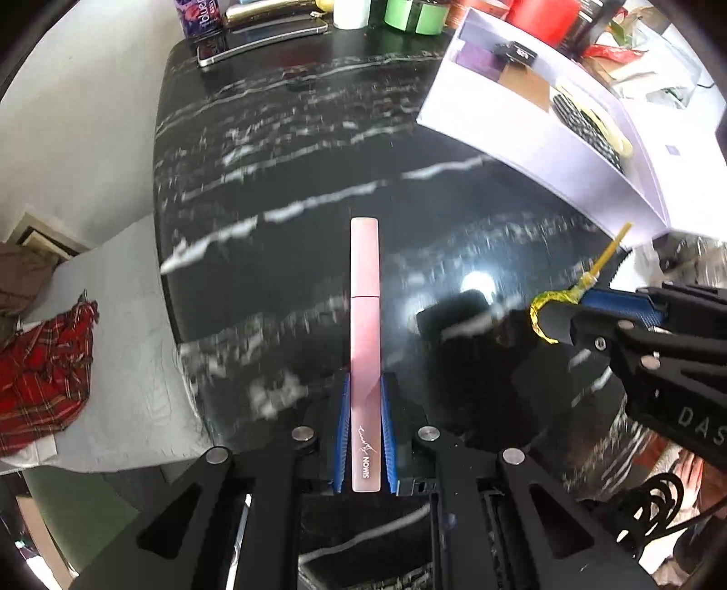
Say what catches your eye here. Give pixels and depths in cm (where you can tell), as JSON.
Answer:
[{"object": "black marble table", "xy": [296, 150], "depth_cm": 15.2}, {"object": "lollipop", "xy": [546, 297], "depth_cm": 11.4}, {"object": "long pink cosmetic tube", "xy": [364, 317], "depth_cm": 12.4}, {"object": "phone", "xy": [258, 38]}]

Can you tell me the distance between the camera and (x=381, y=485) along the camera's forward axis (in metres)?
0.120

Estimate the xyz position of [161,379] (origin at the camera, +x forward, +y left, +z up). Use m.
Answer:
(0.371, 0.341, -0.123)

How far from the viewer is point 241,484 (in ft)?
0.203

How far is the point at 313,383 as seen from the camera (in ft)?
0.420

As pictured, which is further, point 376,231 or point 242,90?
point 242,90

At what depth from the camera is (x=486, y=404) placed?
133 mm

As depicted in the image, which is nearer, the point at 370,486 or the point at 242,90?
the point at 370,486

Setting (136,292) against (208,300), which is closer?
(208,300)

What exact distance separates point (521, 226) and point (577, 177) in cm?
6.7

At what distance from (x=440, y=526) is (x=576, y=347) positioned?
16.1cm

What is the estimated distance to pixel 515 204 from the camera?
0.524ft

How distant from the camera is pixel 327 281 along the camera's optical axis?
0.138m

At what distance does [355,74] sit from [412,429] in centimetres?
25.1

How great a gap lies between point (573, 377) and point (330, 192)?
192 millimetres

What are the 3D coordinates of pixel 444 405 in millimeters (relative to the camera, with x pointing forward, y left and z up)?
(131, -42, -50)

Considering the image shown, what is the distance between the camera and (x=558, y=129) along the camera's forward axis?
0.116 meters

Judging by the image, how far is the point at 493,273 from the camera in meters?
0.148
